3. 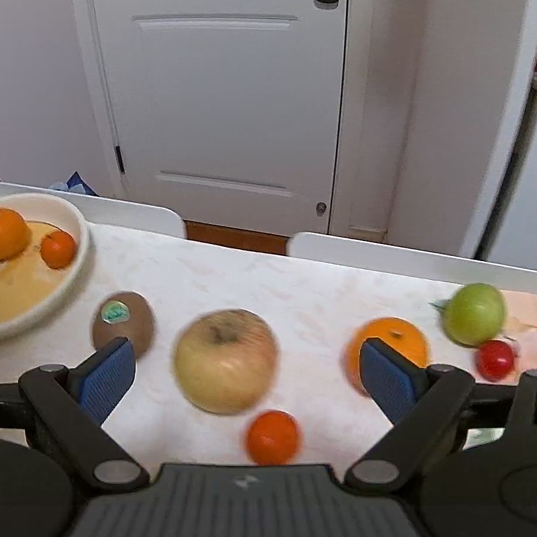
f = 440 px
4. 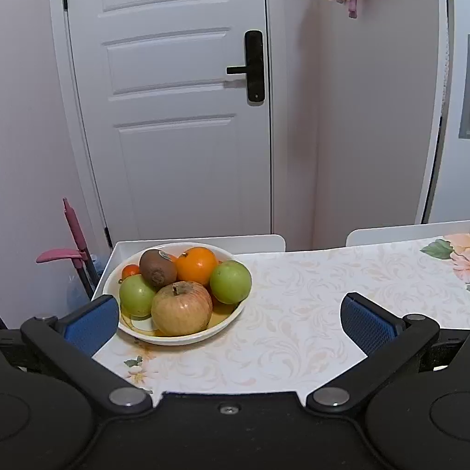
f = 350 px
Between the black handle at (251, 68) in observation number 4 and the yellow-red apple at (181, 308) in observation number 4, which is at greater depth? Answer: The black handle.
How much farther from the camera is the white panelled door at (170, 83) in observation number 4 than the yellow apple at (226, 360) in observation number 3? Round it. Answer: 98 centimetres.
